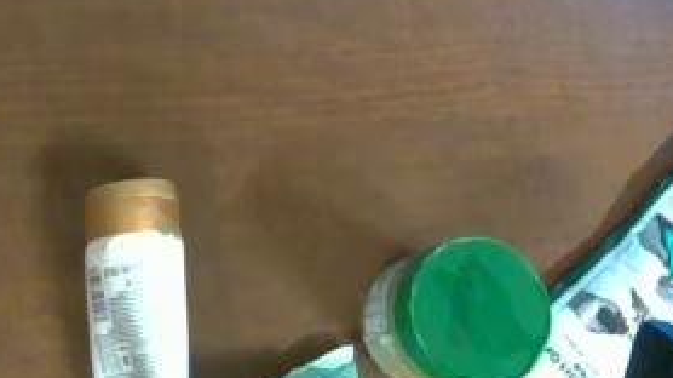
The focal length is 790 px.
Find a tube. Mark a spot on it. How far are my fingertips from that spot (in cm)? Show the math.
Where the fingertips would meet: at (235, 372), depth: about 9.5 cm
Tube: at (119, 275), depth: about 37.4 cm
Forward = object depth - fingertip depth = 37.4 - 9.5 = 27.9 cm
Right of the fingertips: about -5.8 cm
Down from the fingertips: about 5.2 cm
Straight-line distance = sqrt(forward^2 + right^2 + down^2) = sqrt(27.9^2 + (-5.8)^2 + 5.2^2) = 29.0 cm
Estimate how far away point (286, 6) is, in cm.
48.6
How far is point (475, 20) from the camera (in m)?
0.500
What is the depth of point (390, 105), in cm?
47.2
